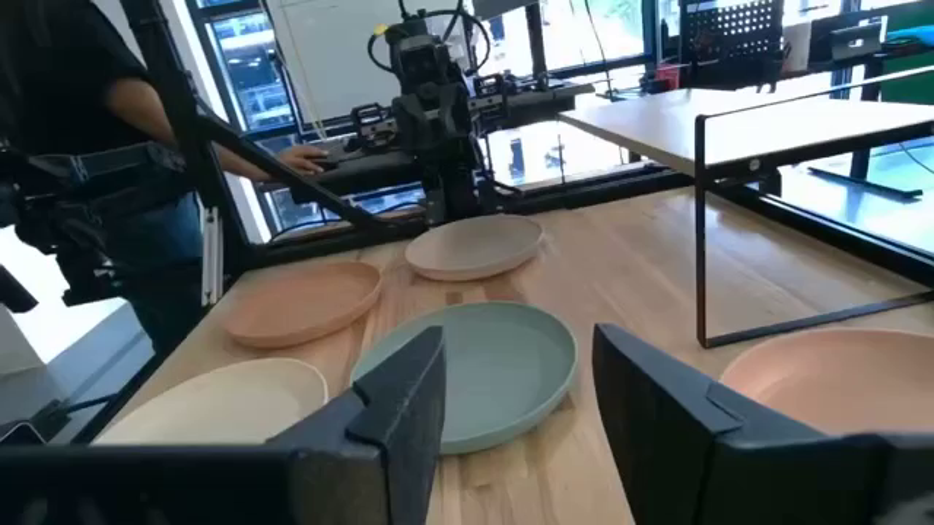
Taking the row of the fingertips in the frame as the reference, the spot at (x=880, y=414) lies below it.
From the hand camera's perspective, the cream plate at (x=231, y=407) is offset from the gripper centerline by 21 cm down.
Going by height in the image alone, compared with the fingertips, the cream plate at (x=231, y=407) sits lower.
